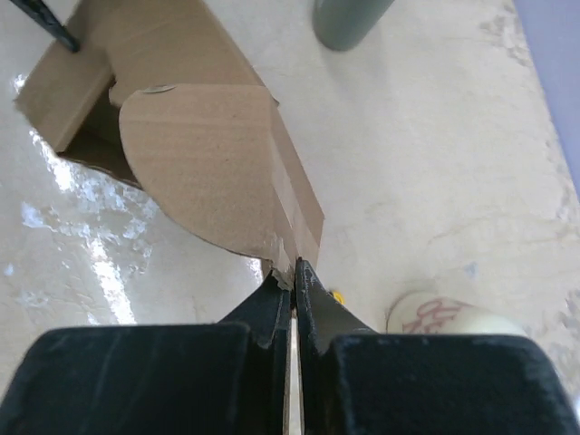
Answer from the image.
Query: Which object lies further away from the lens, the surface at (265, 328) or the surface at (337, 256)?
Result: the surface at (337, 256)
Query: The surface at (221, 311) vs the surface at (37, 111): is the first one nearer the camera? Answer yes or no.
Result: no
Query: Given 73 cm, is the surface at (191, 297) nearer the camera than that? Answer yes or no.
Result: yes
